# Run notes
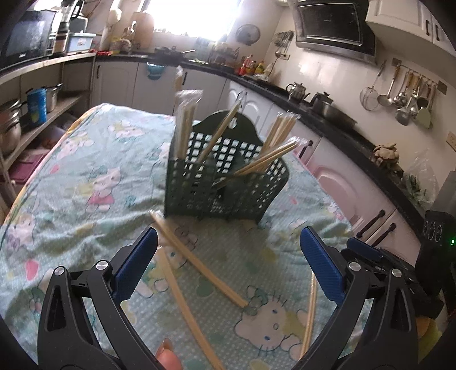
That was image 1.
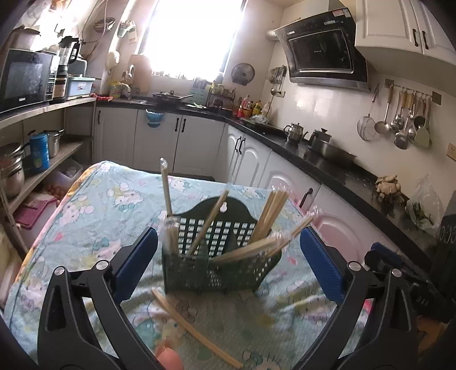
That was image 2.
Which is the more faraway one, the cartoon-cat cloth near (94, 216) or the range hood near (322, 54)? range hood
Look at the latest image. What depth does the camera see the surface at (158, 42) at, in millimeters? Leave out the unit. 1517
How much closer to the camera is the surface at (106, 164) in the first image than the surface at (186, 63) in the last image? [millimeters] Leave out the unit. 1457
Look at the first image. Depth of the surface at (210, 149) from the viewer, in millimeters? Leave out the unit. 256
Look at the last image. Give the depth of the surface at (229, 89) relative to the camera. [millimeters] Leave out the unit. 1953
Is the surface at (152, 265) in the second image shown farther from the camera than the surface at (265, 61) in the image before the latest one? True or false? False.
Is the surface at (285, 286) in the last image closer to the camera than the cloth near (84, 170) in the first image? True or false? False.
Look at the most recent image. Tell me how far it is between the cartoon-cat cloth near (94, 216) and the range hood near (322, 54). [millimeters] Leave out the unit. 1605
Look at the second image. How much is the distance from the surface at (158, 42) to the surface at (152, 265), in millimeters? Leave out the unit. 2331
